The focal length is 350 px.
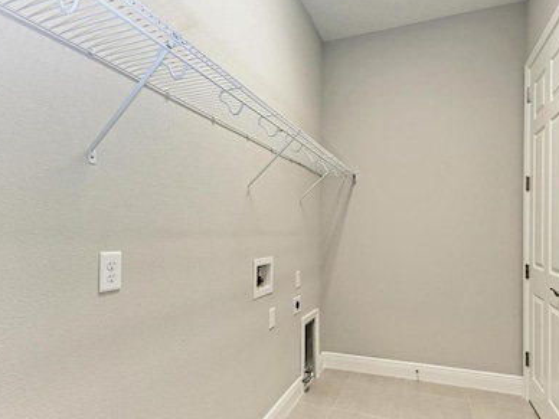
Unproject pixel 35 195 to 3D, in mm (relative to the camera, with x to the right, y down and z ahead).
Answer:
(-568, -29, 866)

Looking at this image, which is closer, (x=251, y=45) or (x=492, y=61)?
(x=251, y=45)

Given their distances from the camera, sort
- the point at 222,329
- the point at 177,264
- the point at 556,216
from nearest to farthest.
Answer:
the point at 177,264 < the point at 222,329 < the point at 556,216

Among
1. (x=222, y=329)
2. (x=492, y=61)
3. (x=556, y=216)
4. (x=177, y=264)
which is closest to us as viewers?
(x=177, y=264)

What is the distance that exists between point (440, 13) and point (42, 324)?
3.14m

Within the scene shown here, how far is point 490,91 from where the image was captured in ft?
8.51

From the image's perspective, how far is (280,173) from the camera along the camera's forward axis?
2172 mm

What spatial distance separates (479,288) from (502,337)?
0.39m

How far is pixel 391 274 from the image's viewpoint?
280cm

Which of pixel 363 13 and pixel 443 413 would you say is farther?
pixel 363 13

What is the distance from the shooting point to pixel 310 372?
2625 mm

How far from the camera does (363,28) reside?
2918 mm

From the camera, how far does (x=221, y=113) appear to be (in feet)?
5.22

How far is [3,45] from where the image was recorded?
2.72 ft

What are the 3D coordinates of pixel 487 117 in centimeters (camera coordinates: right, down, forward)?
(159, -69, 259)

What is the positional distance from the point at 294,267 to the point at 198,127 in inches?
50.4

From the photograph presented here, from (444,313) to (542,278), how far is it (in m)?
0.78

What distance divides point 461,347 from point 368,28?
2.66 meters

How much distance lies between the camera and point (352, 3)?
2629 millimetres

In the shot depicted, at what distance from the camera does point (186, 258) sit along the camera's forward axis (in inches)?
53.4

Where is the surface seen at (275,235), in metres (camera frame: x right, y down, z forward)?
(-0.01, 0.17, 2.12)

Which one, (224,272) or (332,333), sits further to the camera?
(332,333)

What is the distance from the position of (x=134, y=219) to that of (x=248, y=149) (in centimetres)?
81
